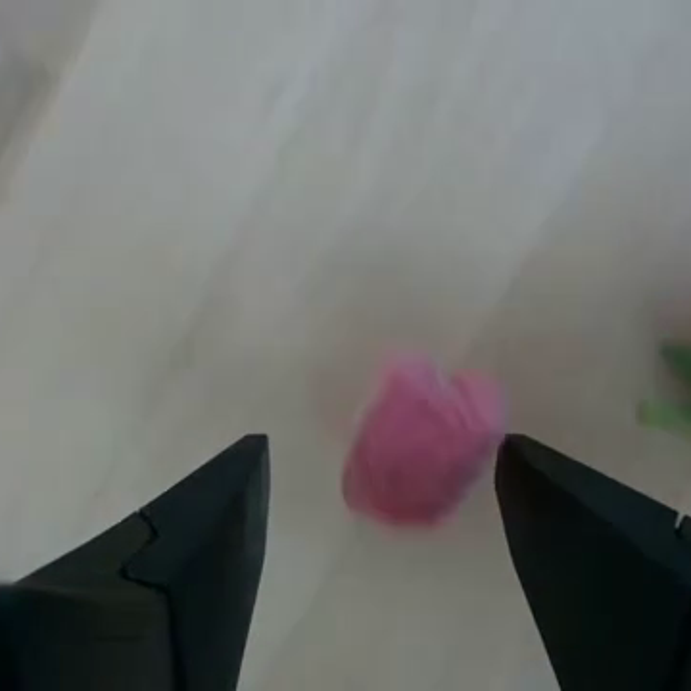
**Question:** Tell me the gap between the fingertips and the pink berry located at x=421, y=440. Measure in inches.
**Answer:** 0.4 inches

